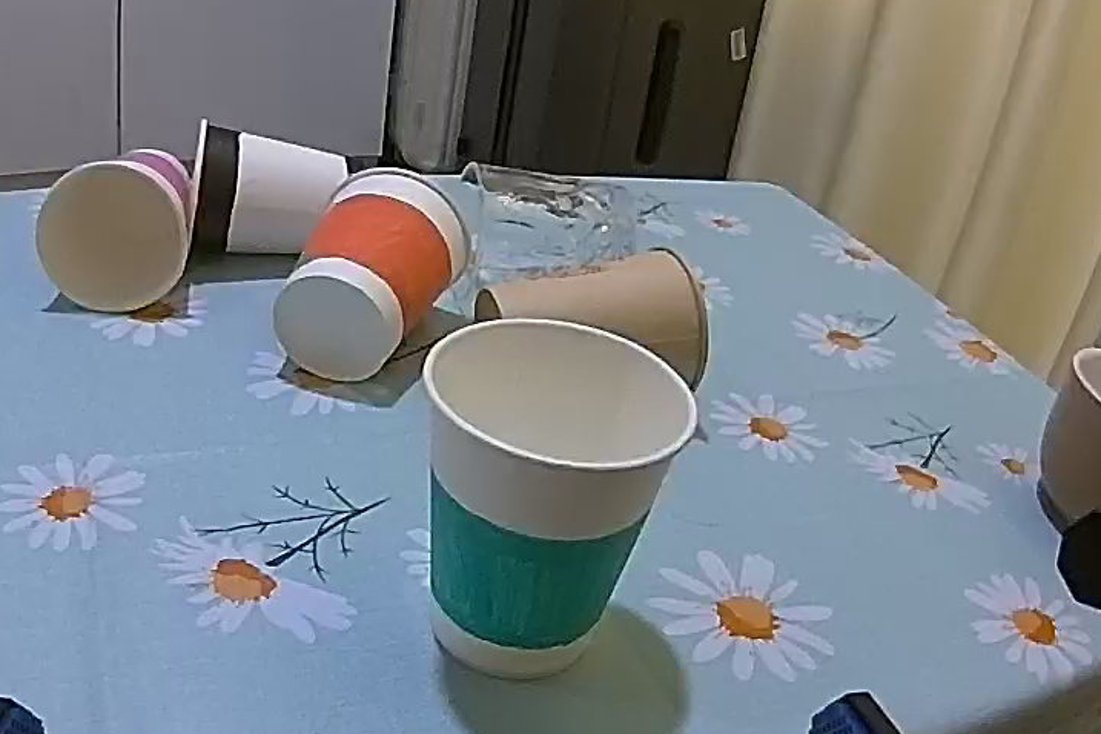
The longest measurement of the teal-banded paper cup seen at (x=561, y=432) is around 0.104 m.
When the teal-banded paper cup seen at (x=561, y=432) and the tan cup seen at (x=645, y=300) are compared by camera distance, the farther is the tan cup.
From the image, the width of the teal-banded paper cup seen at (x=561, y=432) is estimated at 0.060 m.
